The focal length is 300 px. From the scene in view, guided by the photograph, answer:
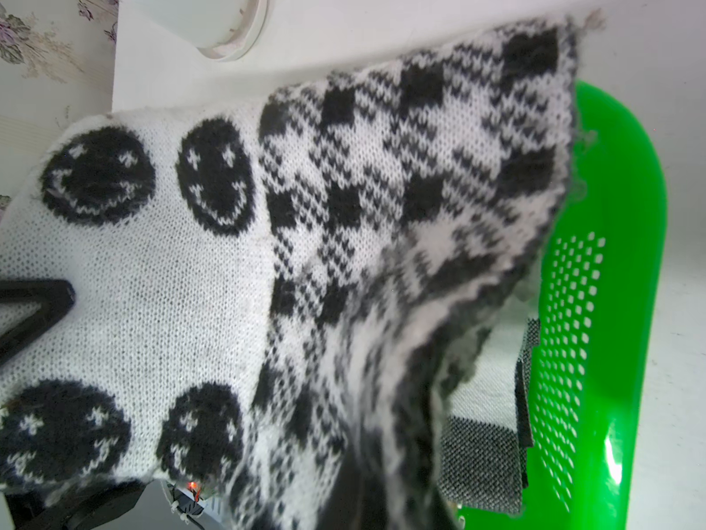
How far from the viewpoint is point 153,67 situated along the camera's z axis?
42.6 cm

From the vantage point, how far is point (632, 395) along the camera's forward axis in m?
0.117

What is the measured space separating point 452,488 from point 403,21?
1.090 feet

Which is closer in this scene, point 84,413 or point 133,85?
point 84,413

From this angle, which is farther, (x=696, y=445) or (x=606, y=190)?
(x=696, y=445)

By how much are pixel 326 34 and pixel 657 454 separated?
0.416 meters

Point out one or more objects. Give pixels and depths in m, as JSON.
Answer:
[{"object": "basket", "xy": [616, 274], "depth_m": 0.121}]

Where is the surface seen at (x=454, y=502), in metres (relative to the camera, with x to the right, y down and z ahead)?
(0.059, 0.127, 0.166)

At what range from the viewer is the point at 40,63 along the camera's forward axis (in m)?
0.477

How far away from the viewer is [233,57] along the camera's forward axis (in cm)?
34.9

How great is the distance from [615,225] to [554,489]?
132mm

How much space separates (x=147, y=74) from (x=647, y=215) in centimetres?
56.1

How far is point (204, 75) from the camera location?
378 mm

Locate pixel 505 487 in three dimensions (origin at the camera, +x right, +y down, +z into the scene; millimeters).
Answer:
(83, 111, 154)

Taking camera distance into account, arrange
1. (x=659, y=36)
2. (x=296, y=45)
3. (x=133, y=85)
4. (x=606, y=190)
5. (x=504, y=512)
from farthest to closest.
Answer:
(x=133, y=85)
(x=296, y=45)
(x=659, y=36)
(x=504, y=512)
(x=606, y=190)

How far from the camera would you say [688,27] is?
0.171m

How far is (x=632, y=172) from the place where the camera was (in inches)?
4.42

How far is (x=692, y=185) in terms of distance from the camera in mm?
170
